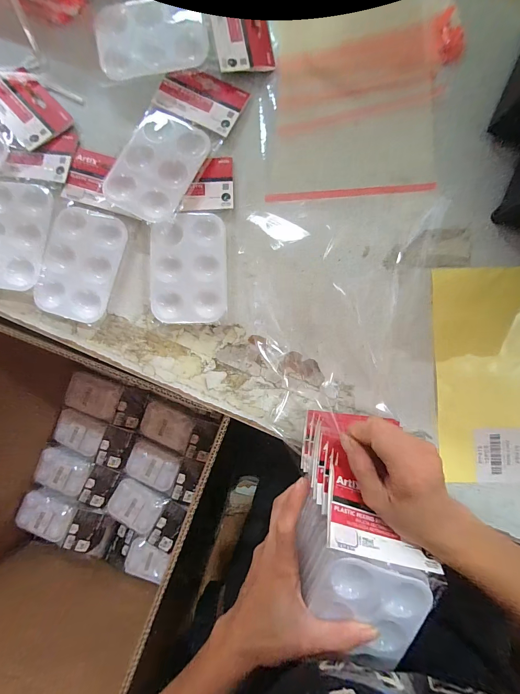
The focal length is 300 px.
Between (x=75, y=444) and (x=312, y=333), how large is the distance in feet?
2.246

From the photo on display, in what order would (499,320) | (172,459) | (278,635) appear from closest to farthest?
(278,635), (499,320), (172,459)

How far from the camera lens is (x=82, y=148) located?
0.356 meters

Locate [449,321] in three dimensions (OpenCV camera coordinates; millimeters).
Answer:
(215, -29, 345)

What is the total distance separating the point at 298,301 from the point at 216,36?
1.023 ft

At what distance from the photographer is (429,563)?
0.250 m

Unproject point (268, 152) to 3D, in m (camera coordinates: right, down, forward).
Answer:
(0.010, -0.229, 0.358)

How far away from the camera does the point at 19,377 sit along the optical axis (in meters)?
0.681

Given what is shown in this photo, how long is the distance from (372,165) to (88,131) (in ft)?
1.109

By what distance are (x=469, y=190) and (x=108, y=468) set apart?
2.852 feet

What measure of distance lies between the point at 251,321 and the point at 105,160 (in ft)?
0.833

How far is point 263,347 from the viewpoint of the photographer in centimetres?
34.7

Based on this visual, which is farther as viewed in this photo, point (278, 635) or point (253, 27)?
point (253, 27)

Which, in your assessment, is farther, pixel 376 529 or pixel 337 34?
pixel 337 34

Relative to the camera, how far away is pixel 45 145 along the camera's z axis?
1.141 feet

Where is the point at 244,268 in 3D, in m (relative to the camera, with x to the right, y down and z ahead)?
(-0.018, -0.090, 0.347)

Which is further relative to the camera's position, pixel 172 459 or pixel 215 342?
pixel 172 459

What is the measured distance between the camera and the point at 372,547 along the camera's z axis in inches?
9.72

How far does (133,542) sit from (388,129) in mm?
1047

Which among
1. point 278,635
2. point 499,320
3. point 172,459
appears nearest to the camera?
point 278,635

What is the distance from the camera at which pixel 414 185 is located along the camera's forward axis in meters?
0.352

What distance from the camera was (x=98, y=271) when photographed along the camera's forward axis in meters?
0.343

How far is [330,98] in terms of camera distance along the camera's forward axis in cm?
35.7
